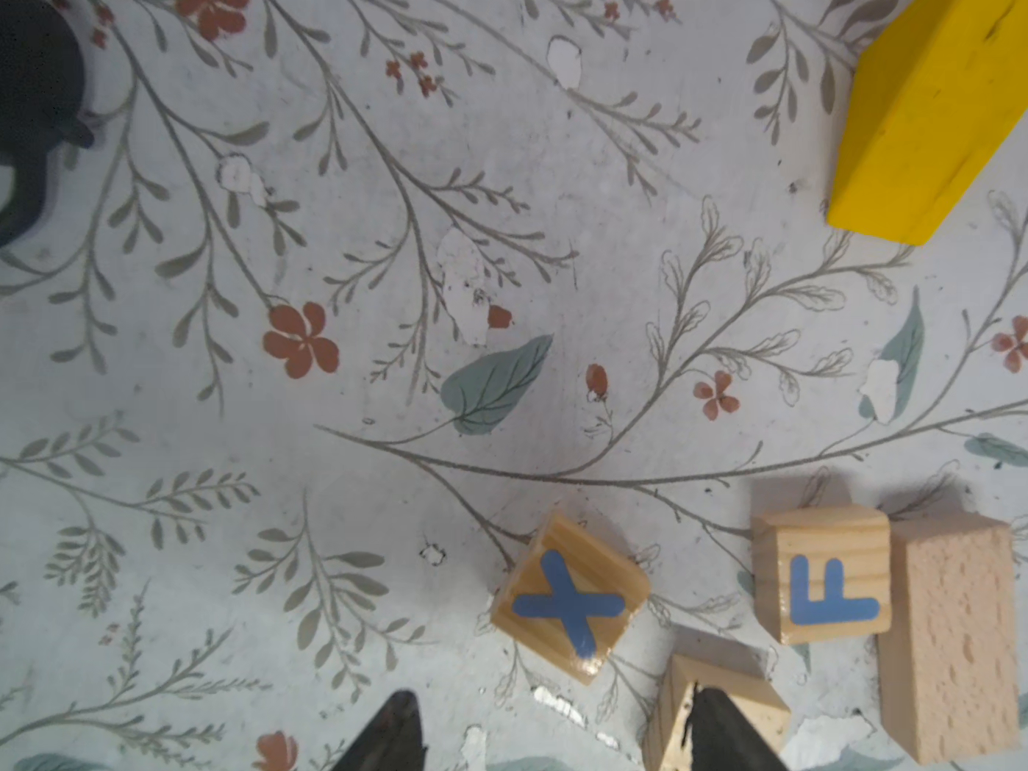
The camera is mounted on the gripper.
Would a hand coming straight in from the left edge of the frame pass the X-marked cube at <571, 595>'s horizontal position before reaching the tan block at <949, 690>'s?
yes
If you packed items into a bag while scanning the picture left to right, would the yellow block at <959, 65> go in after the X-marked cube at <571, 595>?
yes
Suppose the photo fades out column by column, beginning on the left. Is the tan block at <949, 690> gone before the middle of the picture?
no
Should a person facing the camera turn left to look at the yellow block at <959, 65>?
yes
